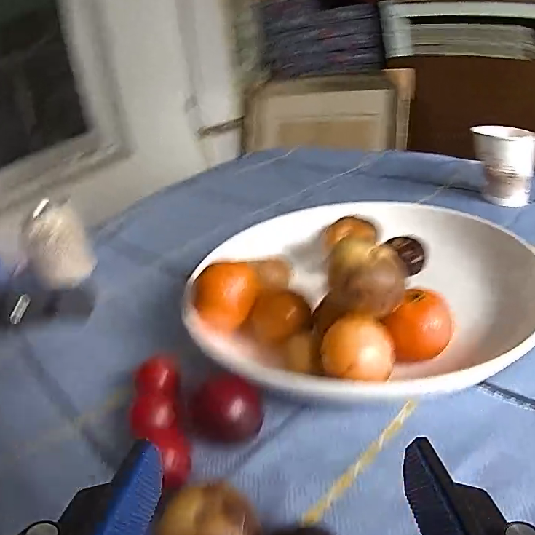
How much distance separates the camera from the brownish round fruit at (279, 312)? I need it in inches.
The depth is 11 in.
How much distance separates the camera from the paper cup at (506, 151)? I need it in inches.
The depth is 17 in.
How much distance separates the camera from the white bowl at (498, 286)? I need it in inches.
The depth is 12 in.
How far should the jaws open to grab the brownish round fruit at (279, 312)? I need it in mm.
38 mm
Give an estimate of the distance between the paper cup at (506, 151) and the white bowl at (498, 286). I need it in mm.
It comes to 217 mm.
